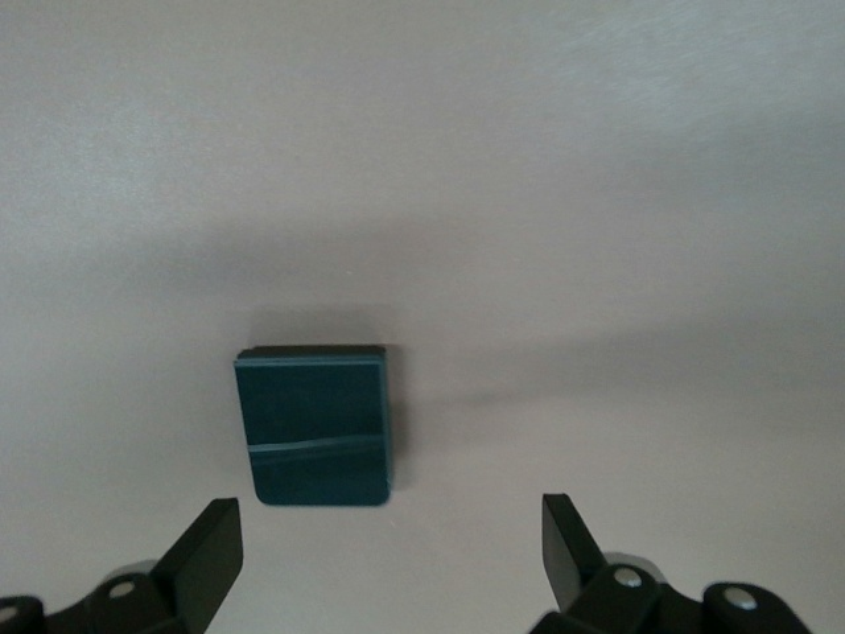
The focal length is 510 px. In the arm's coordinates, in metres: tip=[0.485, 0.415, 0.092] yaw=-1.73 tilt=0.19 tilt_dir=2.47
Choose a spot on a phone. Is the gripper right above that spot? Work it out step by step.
Phone: at (317, 427)
Where the gripper would land: (420, 386)
Error right in the picture ≈ -0.047 m
Error up in the picture ≈ -0.014 m
Picture right, in the arm's axes = (cos(yaw), sin(yaw)) = (cos(-1.73), sin(-1.73)) = (-0.159, -0.987)
Picture up, in the arm's axes = (-sin(yaw), cos(yaw)) = (0.987, -0.159)
Move = error right × picture right + error up × picture up = -0.047 × (-0.159, -0.987) + (-0.014) × (0.987, -0.159) = (-0.006, 0.049) m
Target = tip + move = (0.485, 0.415) + (-0.006, 0.049) = (0.479, 0.464) m
Length of the move = √((-0.006)² + 0.049²) = 0.049 m
Lined up (within 0.02 m)? 0.049 ≥ 0.02, so no
